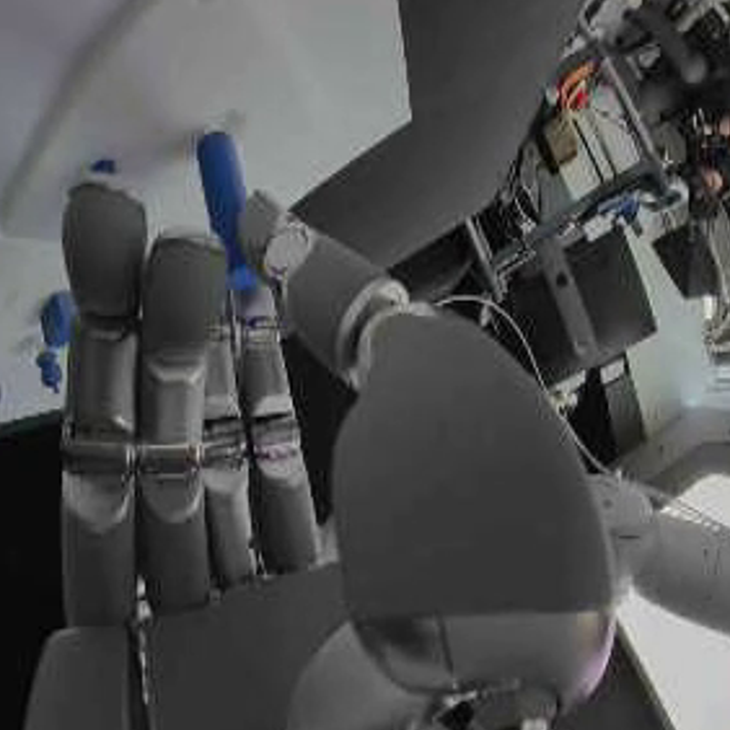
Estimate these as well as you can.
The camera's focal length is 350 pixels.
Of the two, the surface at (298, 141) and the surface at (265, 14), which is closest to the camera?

surface at (265, 14)

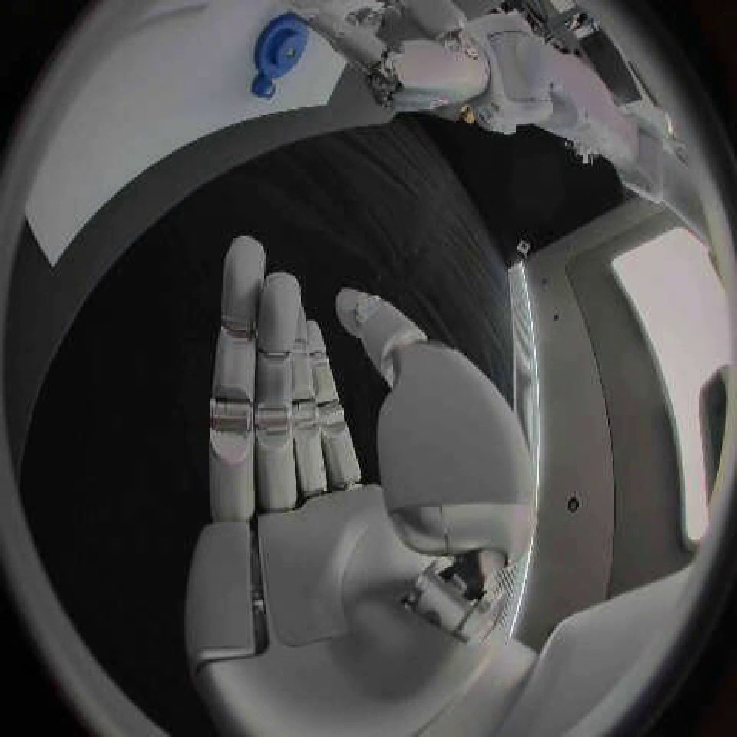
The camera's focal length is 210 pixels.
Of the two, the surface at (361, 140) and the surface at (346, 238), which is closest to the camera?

surface at (346, 238)

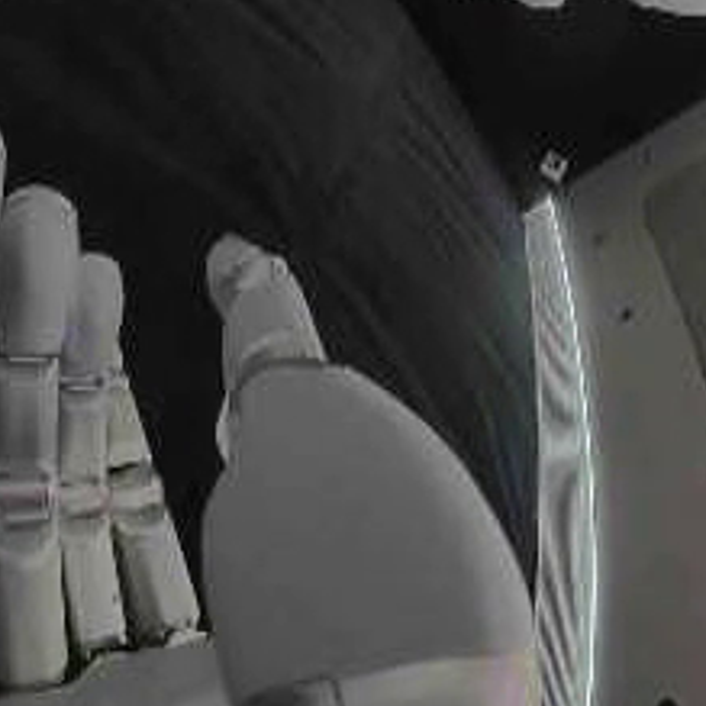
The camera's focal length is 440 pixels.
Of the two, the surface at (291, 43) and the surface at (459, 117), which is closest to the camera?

surface at (291, 43)

